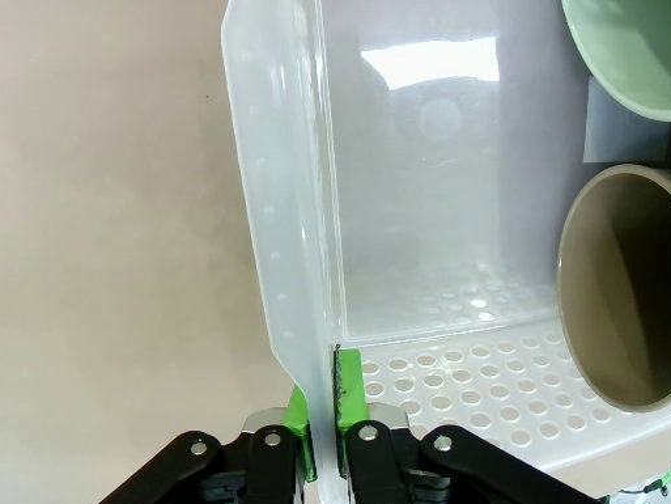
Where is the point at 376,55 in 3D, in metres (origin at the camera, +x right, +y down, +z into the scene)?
(0.014, -0.065, 0.147)

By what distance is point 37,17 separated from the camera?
0.130 metres

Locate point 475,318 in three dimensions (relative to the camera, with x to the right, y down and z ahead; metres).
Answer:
(0.062, 0.029, 0.201)

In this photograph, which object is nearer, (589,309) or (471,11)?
(471,11)

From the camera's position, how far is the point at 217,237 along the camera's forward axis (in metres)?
0.177

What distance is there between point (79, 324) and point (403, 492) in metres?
0.169

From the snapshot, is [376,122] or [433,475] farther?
[376,122]

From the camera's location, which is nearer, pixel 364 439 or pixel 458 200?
pixel 364 439

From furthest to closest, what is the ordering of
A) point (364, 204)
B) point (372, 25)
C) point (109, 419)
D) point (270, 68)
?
point (109, 419) → point (364, 204) → point (372, 25) → point (270, 68)

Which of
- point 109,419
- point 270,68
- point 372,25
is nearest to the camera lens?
point 270,68

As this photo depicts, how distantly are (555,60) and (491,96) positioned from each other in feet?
0.098

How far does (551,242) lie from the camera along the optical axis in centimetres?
18.6

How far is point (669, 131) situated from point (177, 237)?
0.692 feet

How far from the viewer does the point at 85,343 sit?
19.7 centimetres

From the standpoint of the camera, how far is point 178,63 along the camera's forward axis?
0.477 ft

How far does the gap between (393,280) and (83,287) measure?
13.1cm

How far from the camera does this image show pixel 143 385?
0.211 meters

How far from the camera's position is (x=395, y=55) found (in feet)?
0.484

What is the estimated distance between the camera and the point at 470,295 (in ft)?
0.638

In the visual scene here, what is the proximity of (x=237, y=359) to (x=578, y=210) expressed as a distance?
158mm

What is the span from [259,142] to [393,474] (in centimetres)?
7.1

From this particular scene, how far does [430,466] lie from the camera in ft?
0.306

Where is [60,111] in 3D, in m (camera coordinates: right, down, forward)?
(-0.101, -0.051, 0.148)
